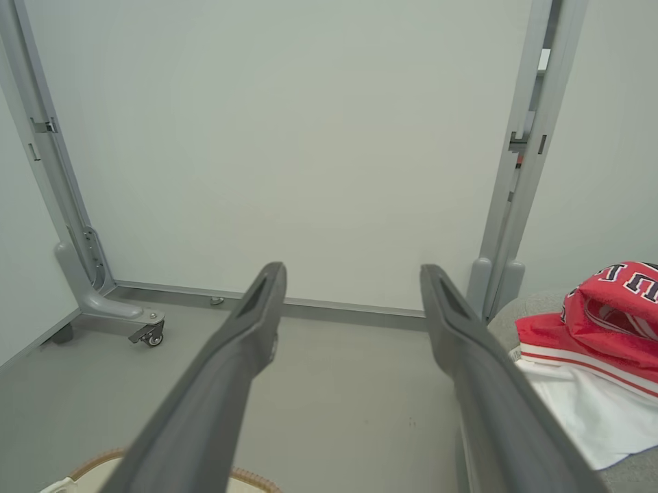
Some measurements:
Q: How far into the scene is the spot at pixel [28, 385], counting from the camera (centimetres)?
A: That's 69.0 cm.
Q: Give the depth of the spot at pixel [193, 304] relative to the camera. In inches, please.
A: Somewhere near 36.6 in.
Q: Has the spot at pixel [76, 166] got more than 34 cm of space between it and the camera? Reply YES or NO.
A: YES.
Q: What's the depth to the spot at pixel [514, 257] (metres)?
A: Its depth is about 0.663 m.
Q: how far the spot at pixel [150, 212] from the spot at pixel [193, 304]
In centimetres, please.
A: Estimated: 28.3 cm.
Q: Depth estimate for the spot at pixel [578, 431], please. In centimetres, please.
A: Roughly 25.5 cm.
